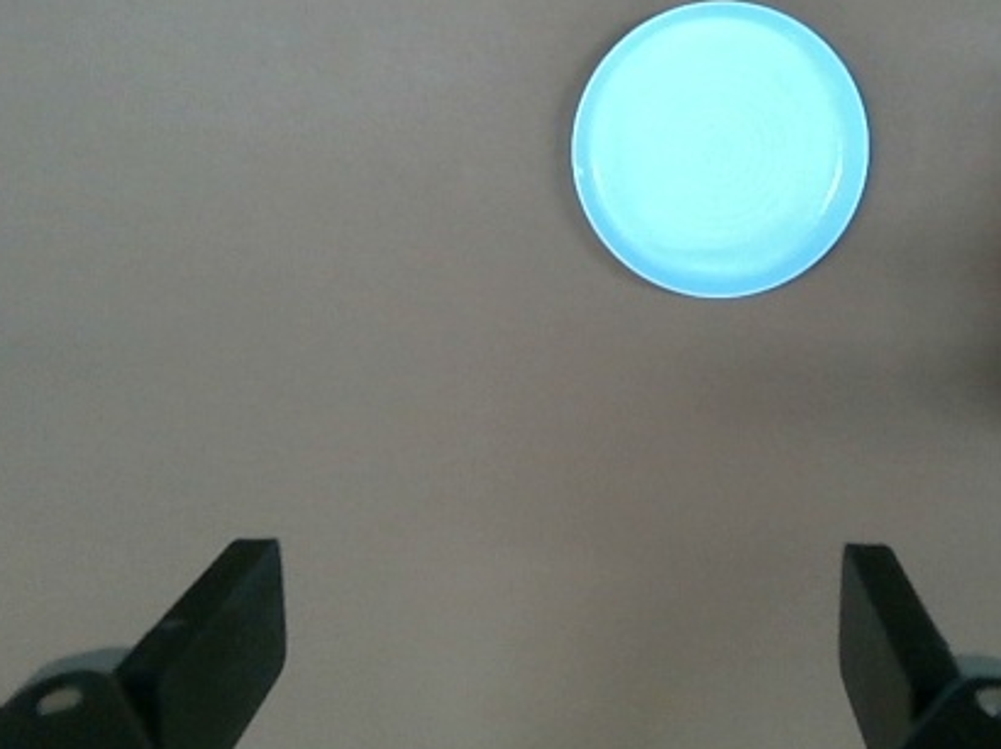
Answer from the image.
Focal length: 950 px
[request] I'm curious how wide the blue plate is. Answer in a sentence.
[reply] Width-wise, the blue plate comes in at 18.8 cm.
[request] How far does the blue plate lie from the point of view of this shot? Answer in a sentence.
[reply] The camera sees the blue plate at a depth of 60.6 cm.
